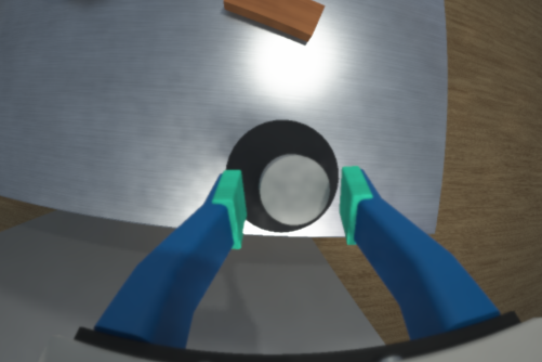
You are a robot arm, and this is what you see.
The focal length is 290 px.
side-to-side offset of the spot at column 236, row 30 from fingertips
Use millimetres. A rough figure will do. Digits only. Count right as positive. -50
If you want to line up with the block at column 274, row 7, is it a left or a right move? left
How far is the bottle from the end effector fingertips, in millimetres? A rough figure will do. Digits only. 7
